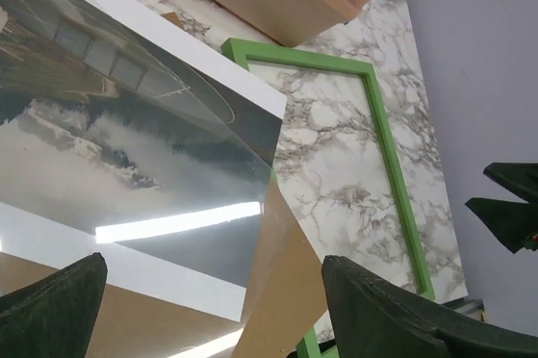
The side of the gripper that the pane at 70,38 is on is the left.
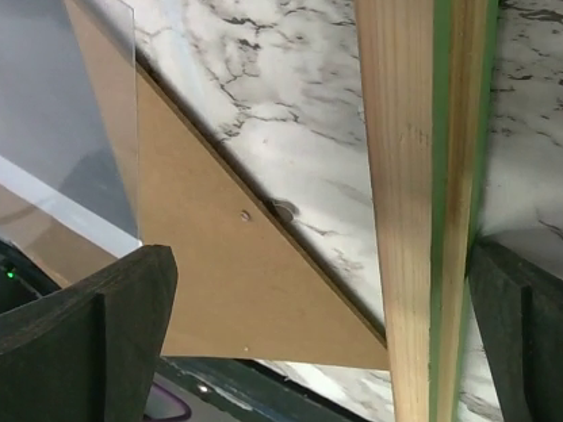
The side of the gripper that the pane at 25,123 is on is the left.
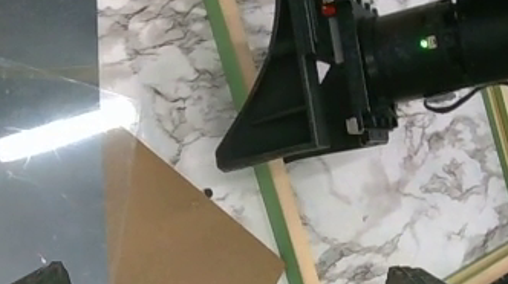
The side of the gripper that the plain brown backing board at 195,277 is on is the left.
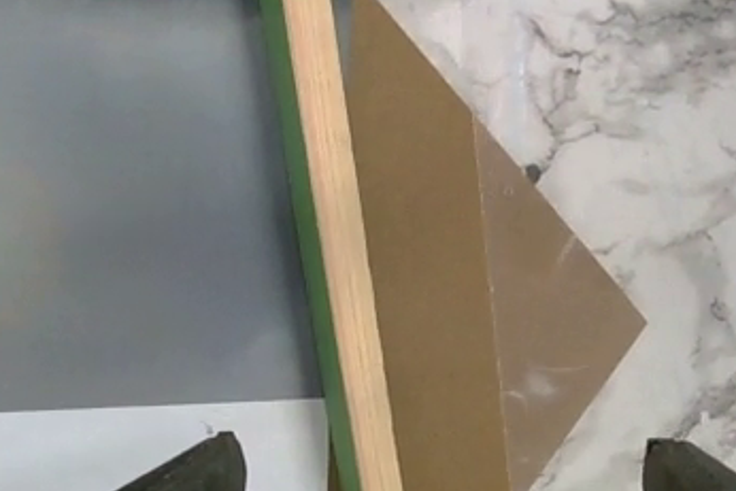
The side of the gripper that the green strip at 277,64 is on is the left.
